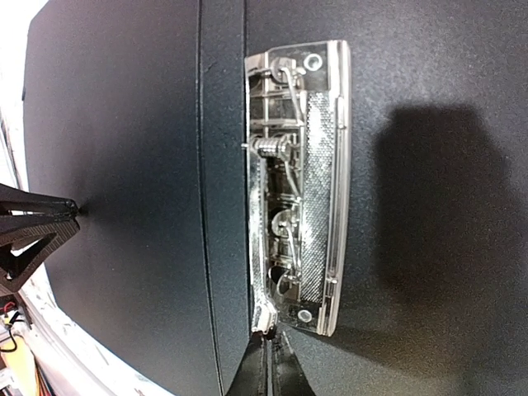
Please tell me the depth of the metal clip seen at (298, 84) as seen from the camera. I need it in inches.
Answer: 3.1 inches
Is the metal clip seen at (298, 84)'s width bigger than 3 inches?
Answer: No
